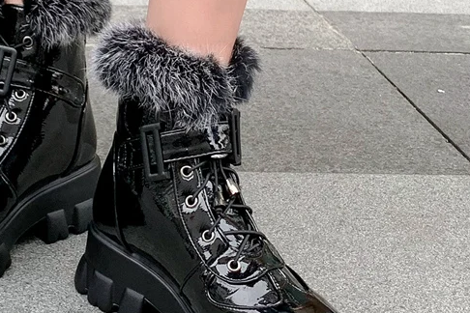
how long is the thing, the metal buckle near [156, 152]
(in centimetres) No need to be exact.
4
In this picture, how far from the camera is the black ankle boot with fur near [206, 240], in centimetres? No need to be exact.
110
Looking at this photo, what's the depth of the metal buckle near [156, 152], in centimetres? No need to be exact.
111
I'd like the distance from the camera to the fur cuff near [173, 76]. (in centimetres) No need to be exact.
108
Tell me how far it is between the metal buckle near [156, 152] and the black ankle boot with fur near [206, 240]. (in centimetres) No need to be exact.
8
